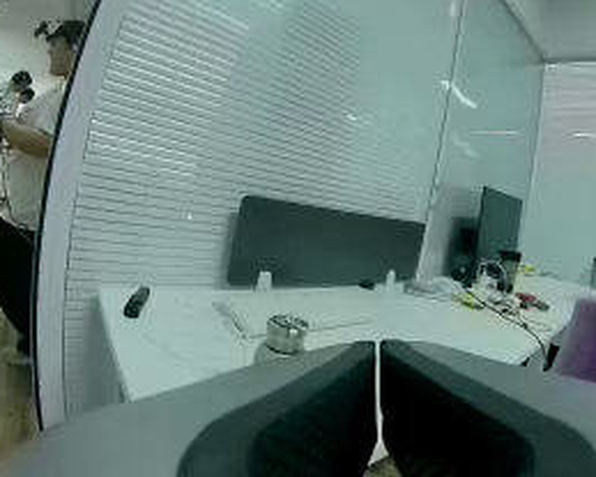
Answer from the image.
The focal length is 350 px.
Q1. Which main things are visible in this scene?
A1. A white desk, a metal-topped container, a dark desk panel, a monitor, cables, a glass partition and a person are visible.

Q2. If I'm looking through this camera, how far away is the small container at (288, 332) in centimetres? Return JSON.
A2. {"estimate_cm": 44.4}

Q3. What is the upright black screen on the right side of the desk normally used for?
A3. Displaying output from a computer.

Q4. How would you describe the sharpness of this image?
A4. Somewhat soft and low in resolution.

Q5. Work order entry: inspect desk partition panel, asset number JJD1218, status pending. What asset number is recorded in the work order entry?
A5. JJD1218

